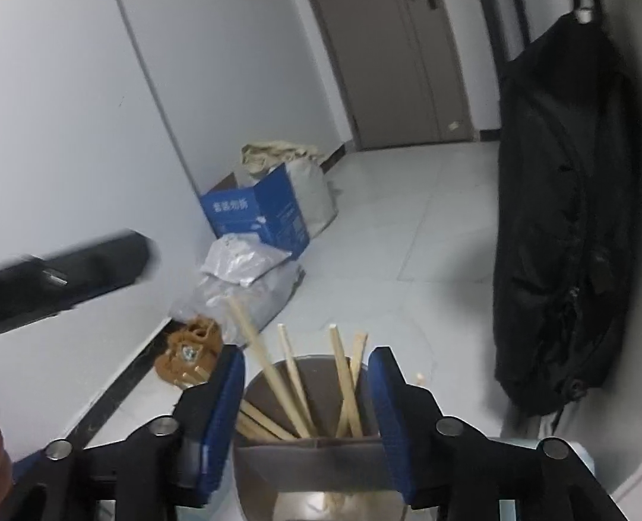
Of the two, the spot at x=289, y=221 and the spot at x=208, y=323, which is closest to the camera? The spot at x=208, y=323 is closer.
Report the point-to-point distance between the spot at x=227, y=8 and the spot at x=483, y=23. Estimated: 1.43 m.
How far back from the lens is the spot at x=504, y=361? Depth: 0.40 m.
